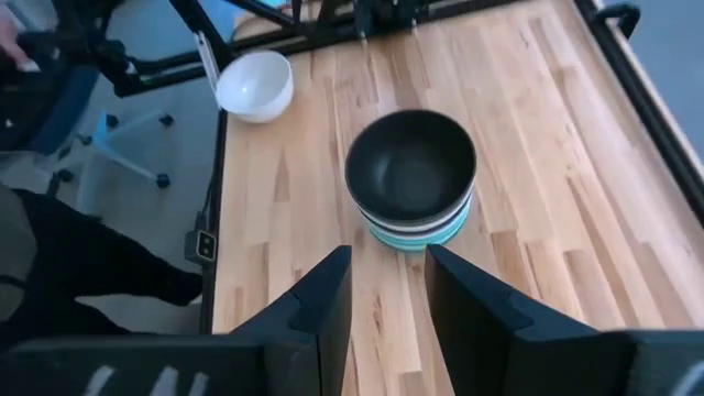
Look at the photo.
From where this photo was taken, how far away is the surface at (644,135)? (in centimetres) Tell me briefly.
Somewhere near 56.3 cm.
Estimate the distance from the camera to the surface at (422,262). (in centimetres) Tell me briefly.
Estimated at 55.0 cm.
is the surface at (123,151) closer than 100 cm to the camera
no
Do you think the surface at (558,275) or the surface at (528,95) is closer to the camera? Tell me briefly.
That would be the surface at (558,275).
which one closer to camera, the surface at (509,51) or the surface at (99,110)? Tell me briefly.
That would be the surface at (509,51).
Please give distance of the surface at (509,51) from the surface at (99,110). (in centimetres) Tell me briefly.
Somewhere around 233.9 cm.
